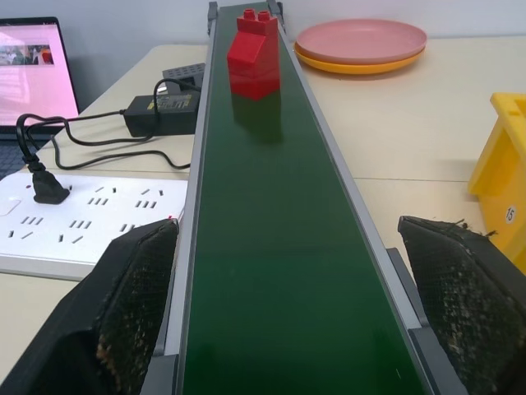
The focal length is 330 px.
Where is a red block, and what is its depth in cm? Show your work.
Pixel: (252, 58)
Edge pixels: (228, 54), (278, 54)
Size in pixels = 278 - 228 = 50 px
Actual size ≈ 4.2 cm
Distance = focal length * actual size / size in pixels = 330 * 4.2 / 50 = 27.7 cm
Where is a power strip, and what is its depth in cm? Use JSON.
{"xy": [48, 240], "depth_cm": 23.5}
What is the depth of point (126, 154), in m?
0.359
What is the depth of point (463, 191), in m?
0.274
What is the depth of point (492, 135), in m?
0.227
